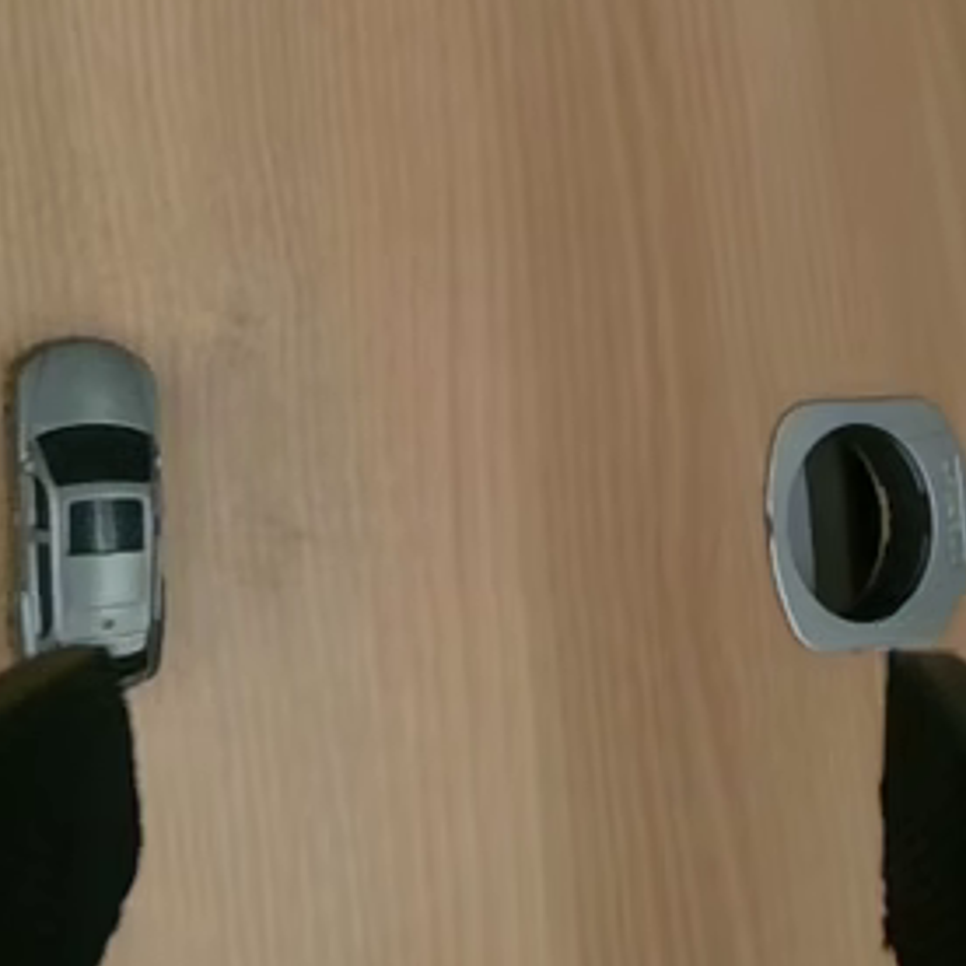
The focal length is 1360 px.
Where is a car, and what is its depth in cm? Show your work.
Location: (78, 404)
Edge pixels: (14, 513), (157, 509)
Size in pixels = sqrt((157 - 14)**2 + (513 - 509)**2) = 143 px
Actual size ~ 2.5 cm
Depth = focal length * actual size / size in pixels = 1360 * 2.5 / 143 = 23.8 cm
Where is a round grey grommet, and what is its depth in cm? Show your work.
Location: (873, 491)
Edge pixels: (875, 400), (875, 645)
Size in pixels = 645 - 400 = 245 px
Actual size ~ 6.9 cm
Depth = focal length * actual size / size in pixels = 1360 * 6.9 / 245 = 38.3 cm
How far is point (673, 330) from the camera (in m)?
0.356
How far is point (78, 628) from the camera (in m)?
0.246
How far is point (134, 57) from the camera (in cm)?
28.6
